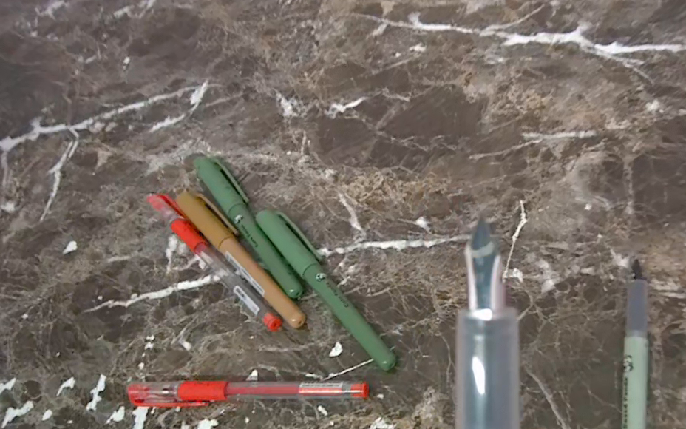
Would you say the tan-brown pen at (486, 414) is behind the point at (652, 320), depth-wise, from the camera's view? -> No
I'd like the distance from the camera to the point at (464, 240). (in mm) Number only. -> 299
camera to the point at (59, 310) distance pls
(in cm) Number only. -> 40.0
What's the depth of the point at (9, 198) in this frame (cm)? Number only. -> 48.3
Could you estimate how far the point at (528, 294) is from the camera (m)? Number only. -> 0.266
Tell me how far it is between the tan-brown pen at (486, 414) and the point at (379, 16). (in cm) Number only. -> 39.7
